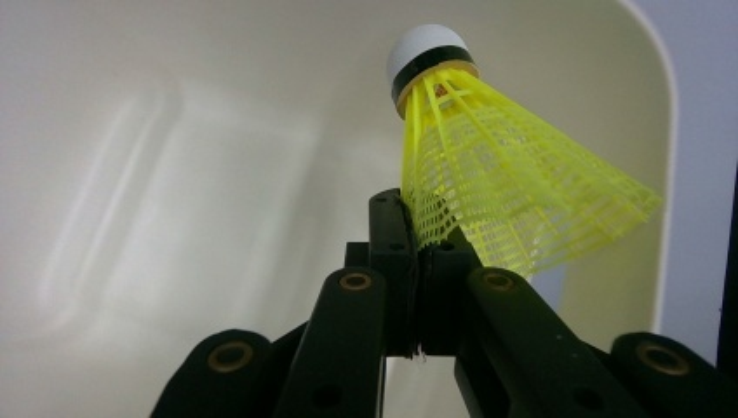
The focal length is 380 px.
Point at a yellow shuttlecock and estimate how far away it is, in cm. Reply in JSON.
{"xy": [503, 180], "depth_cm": 8.7}
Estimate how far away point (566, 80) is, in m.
0.259
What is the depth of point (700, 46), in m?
0.268
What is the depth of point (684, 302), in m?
0.234
